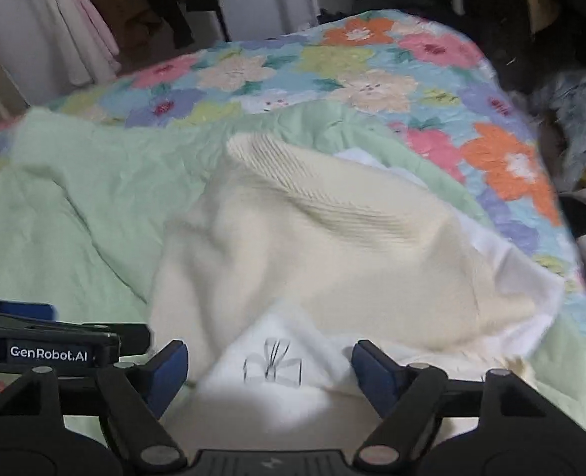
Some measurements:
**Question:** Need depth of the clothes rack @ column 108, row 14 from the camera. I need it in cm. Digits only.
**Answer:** 85.0

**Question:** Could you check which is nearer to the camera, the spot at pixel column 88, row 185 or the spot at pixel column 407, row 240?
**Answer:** spot at pixel column 407, row 240

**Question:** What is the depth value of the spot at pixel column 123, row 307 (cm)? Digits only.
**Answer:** 35.7

